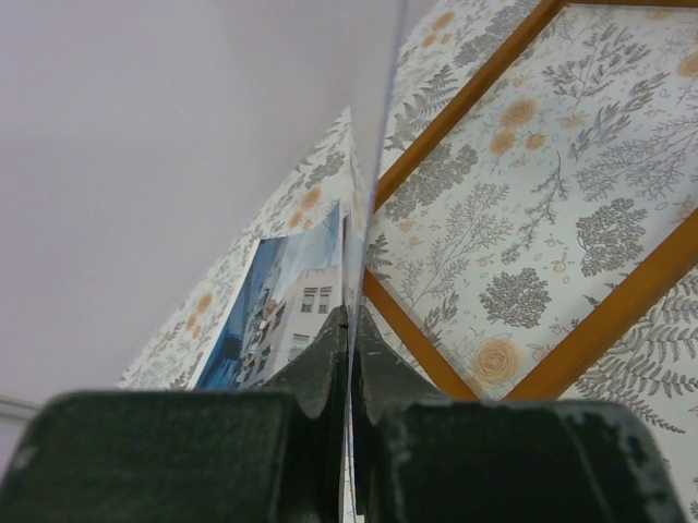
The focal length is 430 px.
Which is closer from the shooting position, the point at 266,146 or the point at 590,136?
the point at 590,136

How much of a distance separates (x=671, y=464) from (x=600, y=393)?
5.5 centimetres

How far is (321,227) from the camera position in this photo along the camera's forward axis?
0.619 meters

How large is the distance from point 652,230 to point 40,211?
779 mm

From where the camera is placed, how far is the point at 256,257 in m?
0.693

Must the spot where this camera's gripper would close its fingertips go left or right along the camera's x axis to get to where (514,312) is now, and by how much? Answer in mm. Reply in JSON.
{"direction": "right", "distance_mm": 140}

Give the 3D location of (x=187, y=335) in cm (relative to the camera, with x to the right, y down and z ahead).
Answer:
(-28.4, 12.2, 71.8)

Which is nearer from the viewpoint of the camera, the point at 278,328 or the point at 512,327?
the point at 512,327

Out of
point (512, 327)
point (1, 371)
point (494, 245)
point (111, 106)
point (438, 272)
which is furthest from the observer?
point (1, 371)

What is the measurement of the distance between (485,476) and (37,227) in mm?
800

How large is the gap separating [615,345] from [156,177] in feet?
2.201

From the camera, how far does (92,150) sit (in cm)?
63.6

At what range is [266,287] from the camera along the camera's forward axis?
636 mm

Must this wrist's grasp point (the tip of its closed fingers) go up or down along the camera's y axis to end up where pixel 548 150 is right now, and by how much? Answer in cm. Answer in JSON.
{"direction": "up", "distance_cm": 13.3}

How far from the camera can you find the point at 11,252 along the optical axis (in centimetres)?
65.2

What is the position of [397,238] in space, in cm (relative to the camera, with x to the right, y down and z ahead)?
(5.0, -2.9, 50.9)

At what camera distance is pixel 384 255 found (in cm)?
50.8

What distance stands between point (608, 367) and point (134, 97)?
0.683m

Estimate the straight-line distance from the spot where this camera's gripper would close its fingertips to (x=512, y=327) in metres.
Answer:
0.258

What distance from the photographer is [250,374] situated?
559 mm

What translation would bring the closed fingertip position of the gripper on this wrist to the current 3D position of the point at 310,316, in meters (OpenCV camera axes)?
(-0.055, 0.048, 0.391)

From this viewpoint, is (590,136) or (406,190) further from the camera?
(406,190)

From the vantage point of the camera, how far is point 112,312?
766mm

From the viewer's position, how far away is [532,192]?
0.419 meters

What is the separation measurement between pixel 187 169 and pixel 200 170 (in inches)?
0.82

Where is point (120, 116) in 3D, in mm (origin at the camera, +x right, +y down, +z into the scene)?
(-350, -219, 631)

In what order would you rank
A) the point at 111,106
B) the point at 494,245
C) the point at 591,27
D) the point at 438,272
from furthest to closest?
1. the point at 111,106
2. the point at 591,27
3. the point at 438,272
4. the point at 494,245
